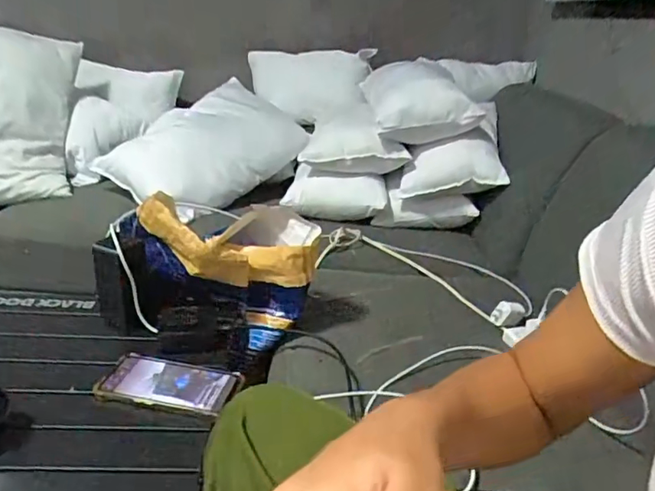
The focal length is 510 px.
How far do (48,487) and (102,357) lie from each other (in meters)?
0.234

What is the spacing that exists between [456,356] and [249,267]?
0.351 meters

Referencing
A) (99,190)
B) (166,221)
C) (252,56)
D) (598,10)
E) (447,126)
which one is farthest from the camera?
(252,56)

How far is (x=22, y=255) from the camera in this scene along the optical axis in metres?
1.160

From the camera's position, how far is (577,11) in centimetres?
104.7

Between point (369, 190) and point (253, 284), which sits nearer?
point (253, 284)

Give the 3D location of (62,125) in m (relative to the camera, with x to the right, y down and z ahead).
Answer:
(-0.683, -0.310, 1.346)

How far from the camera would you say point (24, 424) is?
0.558 metres

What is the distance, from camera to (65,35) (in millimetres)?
1653

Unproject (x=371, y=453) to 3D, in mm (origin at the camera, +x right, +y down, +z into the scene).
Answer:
(18, 84, 204)

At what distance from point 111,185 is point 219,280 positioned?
66.8cm

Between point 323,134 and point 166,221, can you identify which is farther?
point 323,134

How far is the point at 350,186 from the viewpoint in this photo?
130.2 centimetres

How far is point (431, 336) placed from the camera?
87.1 cm

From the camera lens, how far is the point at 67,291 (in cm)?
122.2

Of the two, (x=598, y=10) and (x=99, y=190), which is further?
(x=99, y=190)

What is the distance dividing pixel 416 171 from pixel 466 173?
4.91 inches

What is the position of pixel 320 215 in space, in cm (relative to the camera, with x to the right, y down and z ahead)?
(-1.6, -7.7, 132.4)

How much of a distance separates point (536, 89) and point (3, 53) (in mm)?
1383

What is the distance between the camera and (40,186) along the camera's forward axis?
1.295m

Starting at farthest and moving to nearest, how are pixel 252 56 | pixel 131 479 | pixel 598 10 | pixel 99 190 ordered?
pixel 252 56 > pixel 99 190 > pixel 598 10 > pixel 131 479

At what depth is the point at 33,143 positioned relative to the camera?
1300 millimetres

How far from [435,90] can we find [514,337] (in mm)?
599
